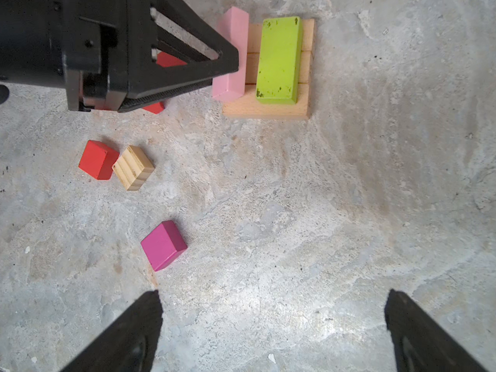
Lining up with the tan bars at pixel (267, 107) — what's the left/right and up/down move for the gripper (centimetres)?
Left 0.2cm, up 2.6cm
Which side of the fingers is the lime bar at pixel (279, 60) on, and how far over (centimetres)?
Right 0.8cm
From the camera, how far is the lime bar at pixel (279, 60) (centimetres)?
19.8cm
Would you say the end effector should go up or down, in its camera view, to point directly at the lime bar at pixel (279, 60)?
Up
